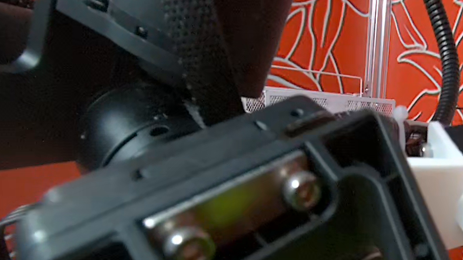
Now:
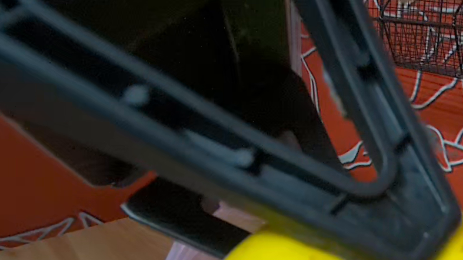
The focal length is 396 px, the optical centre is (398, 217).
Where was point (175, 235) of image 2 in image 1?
moved
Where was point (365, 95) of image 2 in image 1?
moved
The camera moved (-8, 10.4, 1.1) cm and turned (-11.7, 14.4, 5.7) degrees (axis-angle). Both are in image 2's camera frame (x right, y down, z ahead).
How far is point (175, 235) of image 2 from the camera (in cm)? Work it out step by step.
Same point in image 1: it moved, so can't triangulate
Depth by eye ≈ 11.7 cm
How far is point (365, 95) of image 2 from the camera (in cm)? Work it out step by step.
Same point in image 1: it moved, so can't triangulate
Depth by eye ≈ 6.9 cm
